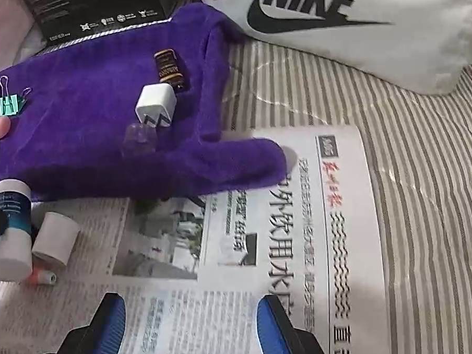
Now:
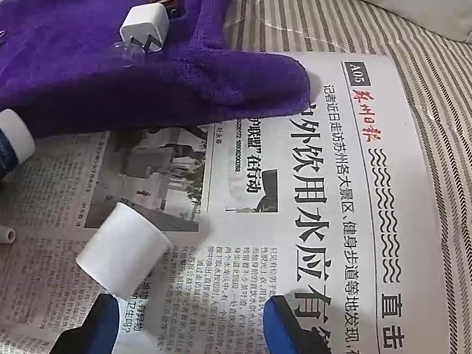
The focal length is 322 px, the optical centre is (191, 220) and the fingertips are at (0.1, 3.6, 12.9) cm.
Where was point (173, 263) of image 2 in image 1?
[178, 303]
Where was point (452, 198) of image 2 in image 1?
[402, 248]
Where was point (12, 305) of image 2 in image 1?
[54, 334]
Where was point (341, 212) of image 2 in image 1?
[304, 265]
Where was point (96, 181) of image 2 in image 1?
[121, 239]
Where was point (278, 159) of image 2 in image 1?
[258, 224]
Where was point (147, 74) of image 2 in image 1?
[157, 161]
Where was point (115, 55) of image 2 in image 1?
[132, 135]
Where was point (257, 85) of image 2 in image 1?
[243, 169]
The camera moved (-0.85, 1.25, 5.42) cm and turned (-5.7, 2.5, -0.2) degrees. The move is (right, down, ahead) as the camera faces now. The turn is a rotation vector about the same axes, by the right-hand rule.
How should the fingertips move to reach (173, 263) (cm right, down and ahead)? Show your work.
Match in image 1: (178, 303)
Lens distortion: small
Without the rotation = (178, 303) rotated by (5.7, -2.5, 0.2) degrees = (164, 270)
Disparity in x = 164 - 173 = -9 px, too small to triangulate
Estimated depth: about 14.3 cm
Right of the camera = (x - centre x) * depth / focal length = (173 - 191) * 14.3 / 322 = -0.8 cm
Down from the camera = (y - centre y) * depth / focal length = (263 - 220) * 14.3 / 322 = 1.9 cm
From the fingertips = (right, down, depth) - fingertips = (-0.8, 1.9, 14.3) - (0.1, 3.6, 12.9) = (-0.9, -1.7, 1.4) cm
Would the fingertips close on that exact spot? no
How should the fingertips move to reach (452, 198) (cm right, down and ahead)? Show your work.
Match in image 1: (402, 248)
Lens distortion: too large to triangulate
Estimated depth: about 12.5 cm
Right of the camera: about 13.4 cm
Down from the camera: about -1.1 cm
From the fingertips = (right, down, depth) - fingertips = (13.4, -1.1, 12.5) - (0.1, 3.6, 12.9) = (13.3, -4.7, -0.4) cm
Would the fingertips close on that exact spot? no
